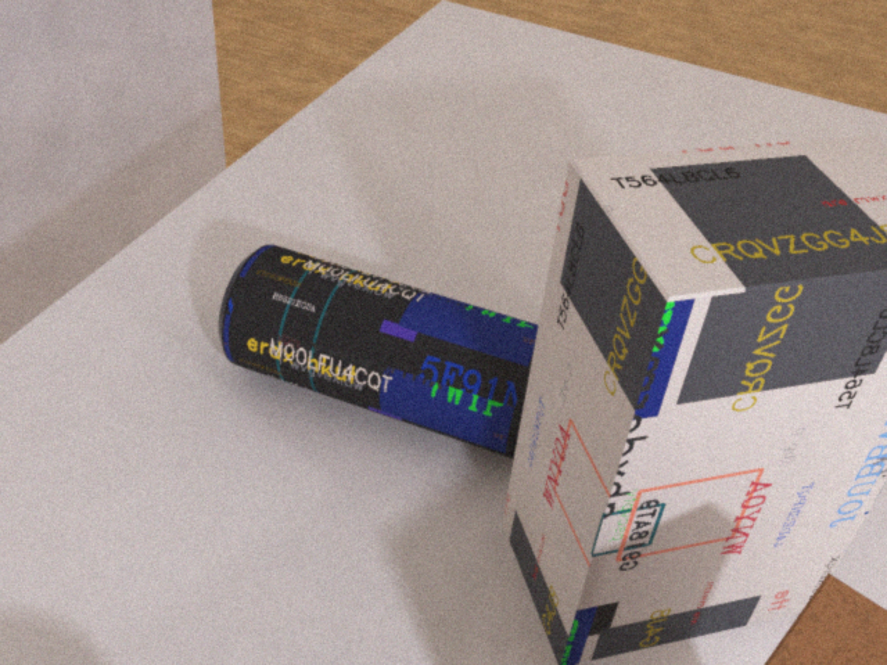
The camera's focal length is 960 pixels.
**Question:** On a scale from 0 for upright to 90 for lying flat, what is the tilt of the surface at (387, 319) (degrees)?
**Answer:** 67°.

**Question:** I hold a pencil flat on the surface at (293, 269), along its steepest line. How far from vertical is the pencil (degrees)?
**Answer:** 88°.

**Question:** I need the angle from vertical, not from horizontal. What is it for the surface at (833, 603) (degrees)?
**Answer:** 90°.

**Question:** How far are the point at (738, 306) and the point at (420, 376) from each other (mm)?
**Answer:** 160mm.

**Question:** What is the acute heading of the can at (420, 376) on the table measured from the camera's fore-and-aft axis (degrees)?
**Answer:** 72°.

